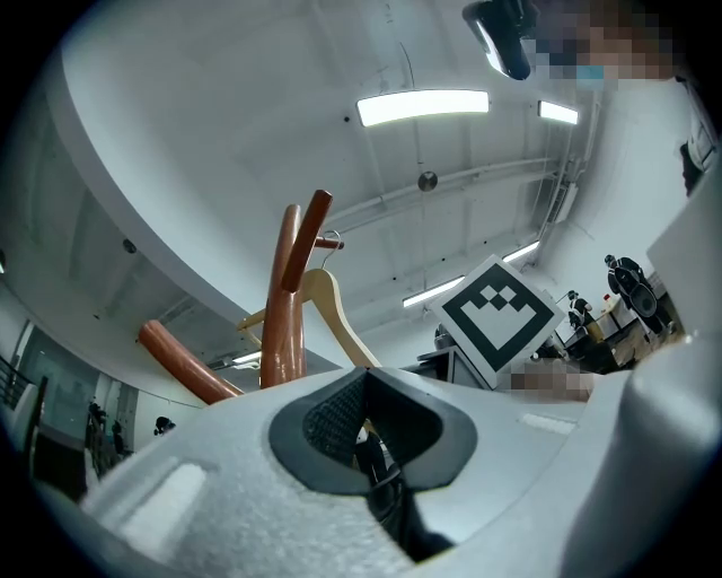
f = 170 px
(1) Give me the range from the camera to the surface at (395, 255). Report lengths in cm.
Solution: 279.6 cm, roughly.
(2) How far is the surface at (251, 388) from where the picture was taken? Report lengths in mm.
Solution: Around 3696 mm.
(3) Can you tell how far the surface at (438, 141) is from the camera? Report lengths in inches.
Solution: I'd estimate 63.6 in.
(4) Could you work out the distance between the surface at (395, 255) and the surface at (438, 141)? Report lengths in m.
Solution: 1.772 m or so.
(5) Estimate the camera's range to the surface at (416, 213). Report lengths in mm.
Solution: Looks like 2298 mm.
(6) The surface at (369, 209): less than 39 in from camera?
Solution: No
